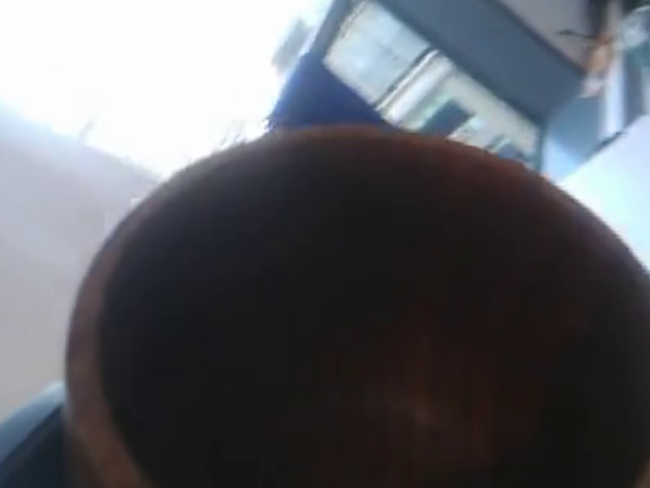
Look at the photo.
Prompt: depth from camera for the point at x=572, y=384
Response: It's about 0.118 m away.

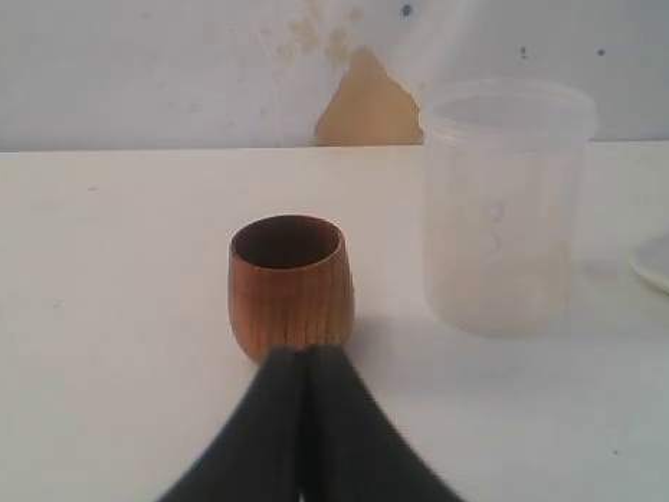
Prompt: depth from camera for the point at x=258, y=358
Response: It's about 0.399 m away.

